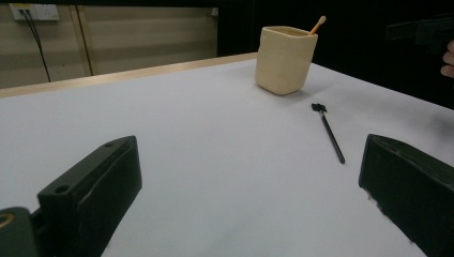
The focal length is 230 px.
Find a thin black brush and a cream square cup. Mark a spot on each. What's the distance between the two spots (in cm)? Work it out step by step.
Thin black brush: at (330, 131), depth ≈ 34.4 cm
Cream square cup: at (284, 60), depth ≈ 40.0 cm
Offset in the image plane ≈ 13.3 cm
Depth offset = 40.0 - 34.4 = 5.6 cm
Straight-line distance = √(offset in the image plane² + depth offset²) = √(13.3² + 5.6²) = 14.4 cm
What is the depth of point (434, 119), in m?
0.426
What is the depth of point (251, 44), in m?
1.319
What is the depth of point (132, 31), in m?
1.418
